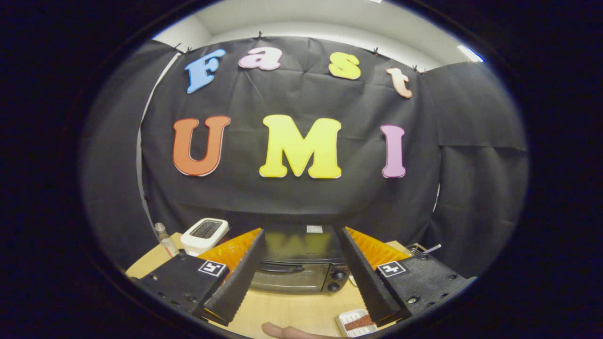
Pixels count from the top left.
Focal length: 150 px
the surface at <348, 63> distance to camera (cm): 63
range to the surface at <216, 122> (cm): 56
3D dist the surface at <216, 122> to the surface at <227, 152> (cm): 18
the surface at <227, 152> depth value (cm): 57
the surface at <348, 63> ↔ the surface at <218, 194> distance (cm): 104
